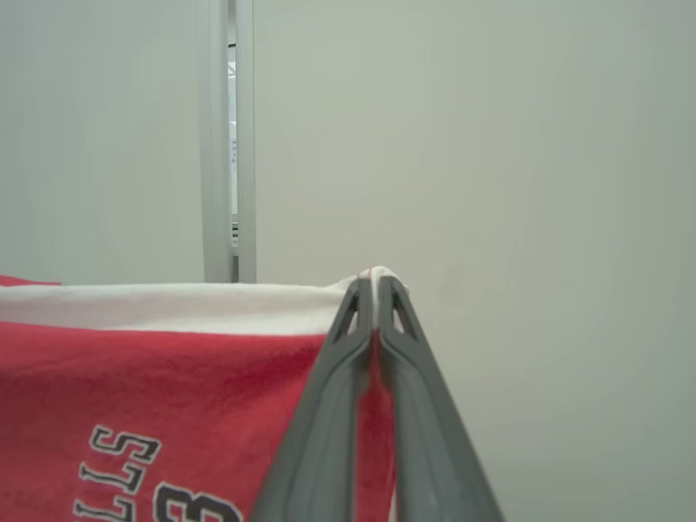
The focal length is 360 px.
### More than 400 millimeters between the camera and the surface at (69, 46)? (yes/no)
yes

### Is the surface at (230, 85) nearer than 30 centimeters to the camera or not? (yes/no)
no

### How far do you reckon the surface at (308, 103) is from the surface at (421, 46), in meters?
0.166 meters

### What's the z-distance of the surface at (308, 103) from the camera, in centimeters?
49.2 centimeters

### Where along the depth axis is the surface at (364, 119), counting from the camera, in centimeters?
47.8 centimeters

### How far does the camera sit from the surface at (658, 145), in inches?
16.0 inches

